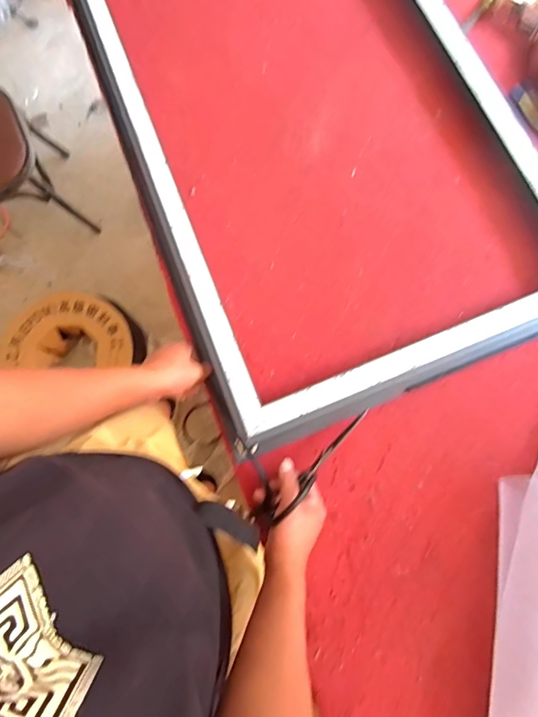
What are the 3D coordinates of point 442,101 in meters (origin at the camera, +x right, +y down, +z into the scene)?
(0.349, -0.518, 0.750)

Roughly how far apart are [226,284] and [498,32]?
0.809 meters

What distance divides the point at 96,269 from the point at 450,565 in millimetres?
1501

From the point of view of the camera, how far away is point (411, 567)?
0.669 m

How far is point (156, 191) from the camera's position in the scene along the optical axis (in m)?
0.678

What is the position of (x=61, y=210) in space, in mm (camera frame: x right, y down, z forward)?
(-843, -609, 1558)

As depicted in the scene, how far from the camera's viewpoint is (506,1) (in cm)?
77.1

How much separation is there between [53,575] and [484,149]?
2.952 feet

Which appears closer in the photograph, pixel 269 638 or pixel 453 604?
pixel 269 638

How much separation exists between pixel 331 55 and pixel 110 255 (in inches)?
44.36

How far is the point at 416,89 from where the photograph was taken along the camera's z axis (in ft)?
2.483

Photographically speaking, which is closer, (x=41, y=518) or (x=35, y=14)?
(x=41, y=518)

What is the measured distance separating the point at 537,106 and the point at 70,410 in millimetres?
1009

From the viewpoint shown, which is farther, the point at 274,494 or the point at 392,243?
the point at 392,243

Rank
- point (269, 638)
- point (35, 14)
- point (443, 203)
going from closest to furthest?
point (269, 638), point (443, 203), point (35, 14)

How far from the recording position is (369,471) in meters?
0.677

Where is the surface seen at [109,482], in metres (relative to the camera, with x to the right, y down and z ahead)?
(-0.143, 0.108, 0.373)

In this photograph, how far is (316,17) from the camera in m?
0.792

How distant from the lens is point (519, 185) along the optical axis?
2.339 feet

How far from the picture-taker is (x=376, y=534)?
2.207ft

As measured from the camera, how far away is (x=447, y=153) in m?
0.746

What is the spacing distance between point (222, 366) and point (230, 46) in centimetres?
67.4

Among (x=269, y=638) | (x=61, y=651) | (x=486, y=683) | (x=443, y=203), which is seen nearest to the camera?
(x=61, y=651)
